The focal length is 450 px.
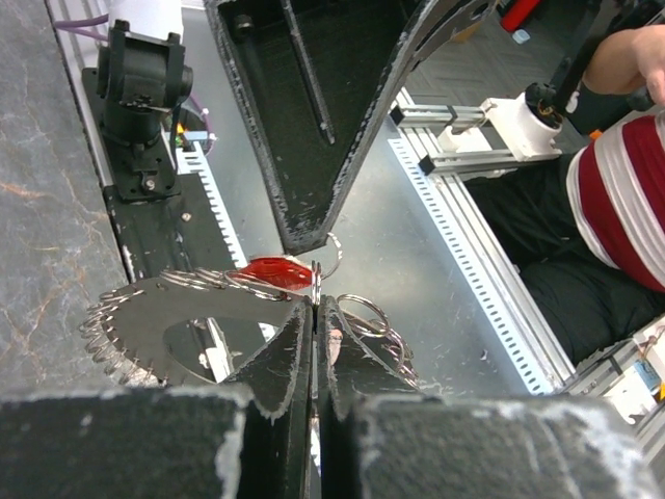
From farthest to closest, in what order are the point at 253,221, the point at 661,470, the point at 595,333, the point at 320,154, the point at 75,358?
1. the point at 661,470
2. the point at 595,333
3. the point at 253,221
4. the point at 75,358
5. the point at 320,154

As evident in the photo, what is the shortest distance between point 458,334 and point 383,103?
53.8 centimetres

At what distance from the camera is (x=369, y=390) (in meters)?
0.07

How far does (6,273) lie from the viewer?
40.2cm

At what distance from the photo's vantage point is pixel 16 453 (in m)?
0.03

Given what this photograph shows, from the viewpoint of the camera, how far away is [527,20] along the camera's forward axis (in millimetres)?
3937

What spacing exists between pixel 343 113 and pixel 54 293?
38.8 centimetres

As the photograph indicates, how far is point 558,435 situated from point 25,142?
0.57 meters

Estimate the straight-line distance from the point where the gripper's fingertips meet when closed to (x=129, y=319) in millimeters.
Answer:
67

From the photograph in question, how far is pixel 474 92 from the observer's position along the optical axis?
286.3 cm

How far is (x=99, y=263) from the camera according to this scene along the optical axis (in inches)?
17.56

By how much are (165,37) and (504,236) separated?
0.77 m

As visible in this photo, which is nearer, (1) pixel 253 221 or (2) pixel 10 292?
(2) pixel 10 292

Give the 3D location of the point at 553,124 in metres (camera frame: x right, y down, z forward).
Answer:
(0.435, -0.247, 0.894)

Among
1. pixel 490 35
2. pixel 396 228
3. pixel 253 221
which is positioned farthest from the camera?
pixel 490 35

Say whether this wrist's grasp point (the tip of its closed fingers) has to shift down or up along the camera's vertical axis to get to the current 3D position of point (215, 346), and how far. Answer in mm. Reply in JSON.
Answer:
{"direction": "down", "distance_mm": 81}

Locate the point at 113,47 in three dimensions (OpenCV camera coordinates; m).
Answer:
(-0.201, -0.186, 0.406)

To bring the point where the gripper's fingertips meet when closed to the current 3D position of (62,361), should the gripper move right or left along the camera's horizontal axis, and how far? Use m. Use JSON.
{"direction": "left", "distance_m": 0.233}

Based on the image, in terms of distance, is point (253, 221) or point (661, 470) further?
point (661, 470)

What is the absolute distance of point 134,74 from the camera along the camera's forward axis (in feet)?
1.38

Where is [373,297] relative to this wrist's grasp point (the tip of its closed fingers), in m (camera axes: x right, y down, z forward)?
(0.059, 0.044, 0.442)

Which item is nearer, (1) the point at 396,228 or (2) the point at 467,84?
(1) the point at 396,228

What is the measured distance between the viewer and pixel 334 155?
0.14 m

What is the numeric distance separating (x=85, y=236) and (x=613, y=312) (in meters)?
0.84

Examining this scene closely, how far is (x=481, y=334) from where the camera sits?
0.65 m

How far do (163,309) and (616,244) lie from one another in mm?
876

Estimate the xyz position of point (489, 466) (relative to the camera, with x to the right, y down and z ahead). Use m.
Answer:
(0.011, 0.015, 0.031)
